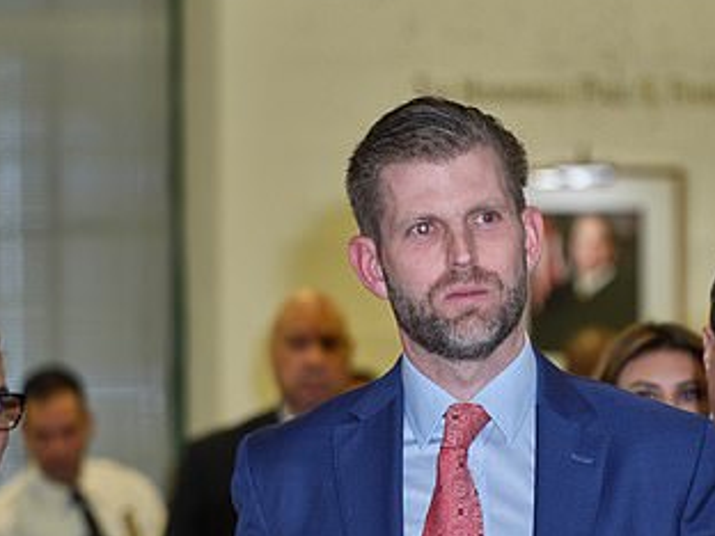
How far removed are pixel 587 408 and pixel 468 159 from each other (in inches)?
15.7

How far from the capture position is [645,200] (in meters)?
11.9

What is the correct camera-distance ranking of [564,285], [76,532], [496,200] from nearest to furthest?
[496,200] → [76,532] → [564,285]

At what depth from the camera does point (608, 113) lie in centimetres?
1190

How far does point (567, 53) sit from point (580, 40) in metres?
0.09

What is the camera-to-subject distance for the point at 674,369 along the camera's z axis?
5556 mm

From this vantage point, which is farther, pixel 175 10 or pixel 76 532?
pixel 175 10

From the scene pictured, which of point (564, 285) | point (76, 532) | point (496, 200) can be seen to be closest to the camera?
point (496, 200)

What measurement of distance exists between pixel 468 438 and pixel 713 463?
35 cm

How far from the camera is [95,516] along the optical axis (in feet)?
31.7

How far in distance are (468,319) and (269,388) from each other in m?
8.39

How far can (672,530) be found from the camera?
3525 millimetres

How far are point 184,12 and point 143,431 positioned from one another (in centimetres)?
199

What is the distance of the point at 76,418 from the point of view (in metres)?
9.82

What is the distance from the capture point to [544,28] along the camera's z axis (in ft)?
38.9

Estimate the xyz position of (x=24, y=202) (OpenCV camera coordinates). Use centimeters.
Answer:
(-159, -31, 1218)

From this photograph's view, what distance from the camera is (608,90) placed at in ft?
39.0

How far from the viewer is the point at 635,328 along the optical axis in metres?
5.78

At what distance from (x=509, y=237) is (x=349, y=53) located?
8.37 meters

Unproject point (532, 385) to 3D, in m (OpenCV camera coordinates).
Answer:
(0.25, 0.17, 3.65)

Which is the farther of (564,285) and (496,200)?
(564,285)

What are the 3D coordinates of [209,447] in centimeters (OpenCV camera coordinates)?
(-45, 55, 772)

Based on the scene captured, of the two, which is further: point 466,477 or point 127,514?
point 127,514
